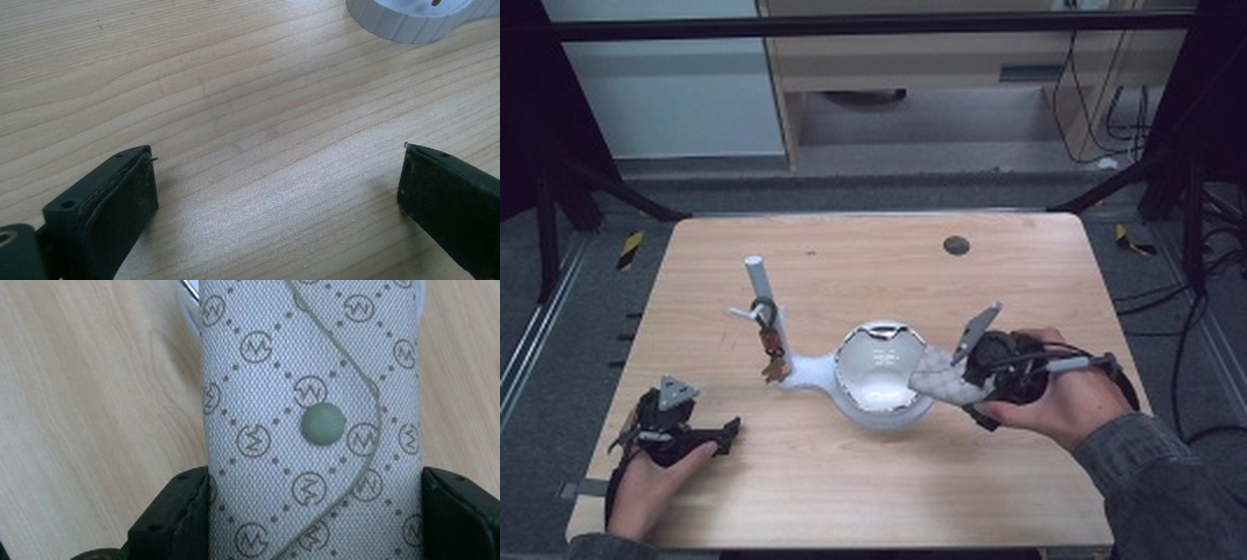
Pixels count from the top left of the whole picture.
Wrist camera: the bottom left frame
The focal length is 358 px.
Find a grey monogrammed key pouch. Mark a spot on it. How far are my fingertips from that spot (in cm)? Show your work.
Where the fingertips would meet: pixel (314, 489), depth ≈ 11.2 cm
Grey monogrammed key pouch: pixel (312, 426), depth ≈ 8.2 cm
Forward = object depth - fingertip depth = 8.2 - 11.2 = -3.0 cm
Right of the fingertips ≈ -0.3 cm
Down from the fingertips ≈ -1.6 cm
Total distance = sqrt(forward^2 + right^2 + down^2) = sqrt((-3.0)^2 + (-0.3)^2 + (-1.6)^2) = 3.4 cm
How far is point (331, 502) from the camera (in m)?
0.08
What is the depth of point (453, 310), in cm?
26.9
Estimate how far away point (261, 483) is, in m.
0.08
